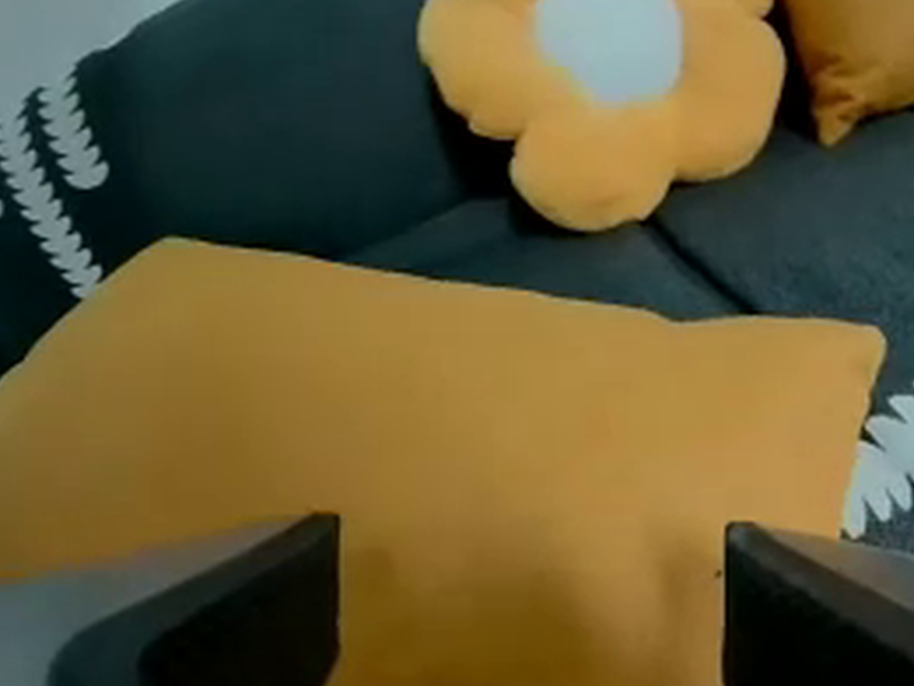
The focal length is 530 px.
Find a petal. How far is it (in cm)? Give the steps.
Pixel: (586, 162)
Edge pixels: (512, 169), (670, 162)
Size in pixels = √((670 - 512)² + (169 - 162)²) = 158 px
Actual size ≈ 12.1 cm
Depth = focal length × actual size / size in pixels = 530 × 12.1 / 158 = 40.6 cm
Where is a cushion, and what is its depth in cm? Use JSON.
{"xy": [604, 40], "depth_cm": 38.1}
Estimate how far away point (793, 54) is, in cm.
41.8
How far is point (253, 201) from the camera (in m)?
0.455
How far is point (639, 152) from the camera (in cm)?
39.0
